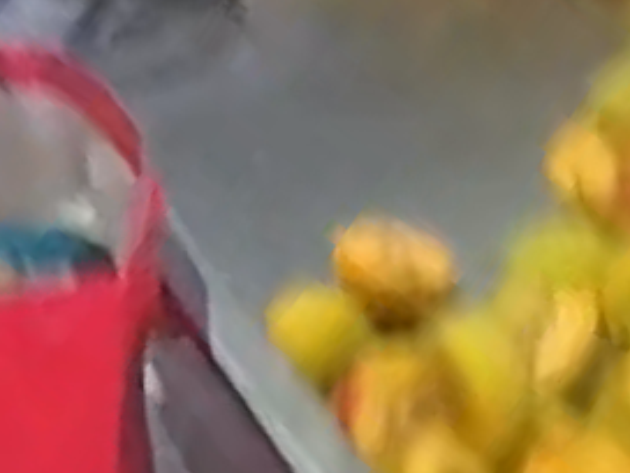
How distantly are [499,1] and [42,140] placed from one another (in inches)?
14.27

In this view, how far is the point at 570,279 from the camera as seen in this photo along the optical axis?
0.704m

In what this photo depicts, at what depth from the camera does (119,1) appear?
956 millimetres

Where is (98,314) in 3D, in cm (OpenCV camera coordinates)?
(-8.6, 3.1, 60.3)

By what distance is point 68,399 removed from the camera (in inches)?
23.98

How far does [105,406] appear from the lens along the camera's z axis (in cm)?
61.8

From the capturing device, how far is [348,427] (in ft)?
2.111

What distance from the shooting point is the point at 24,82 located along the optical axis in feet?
2.393

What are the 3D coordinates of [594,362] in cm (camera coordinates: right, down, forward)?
(12.3, 5.6, 67.4)

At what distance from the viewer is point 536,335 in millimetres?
696

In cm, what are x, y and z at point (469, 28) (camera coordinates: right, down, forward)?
(9.8, -13.2, 97.6)

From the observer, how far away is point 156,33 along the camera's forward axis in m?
0.946

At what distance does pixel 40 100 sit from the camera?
28.97 inches
